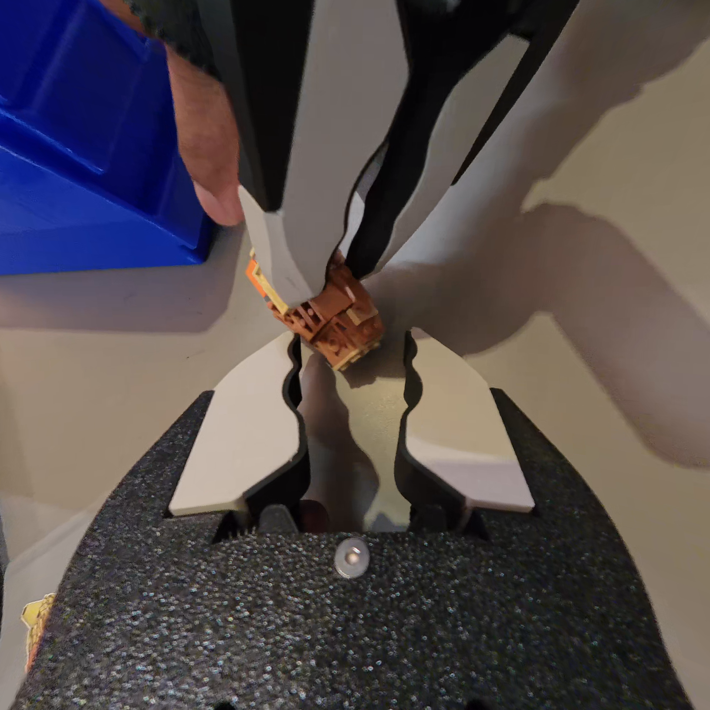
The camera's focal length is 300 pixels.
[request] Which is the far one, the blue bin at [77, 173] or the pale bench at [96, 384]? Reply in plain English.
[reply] The pale bench.
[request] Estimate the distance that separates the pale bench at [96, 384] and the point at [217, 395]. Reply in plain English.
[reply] ~16.8 centimeters
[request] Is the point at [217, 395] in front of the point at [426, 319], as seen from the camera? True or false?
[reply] True.
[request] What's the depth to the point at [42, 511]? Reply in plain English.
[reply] Estimated at 18.1 centimeters.
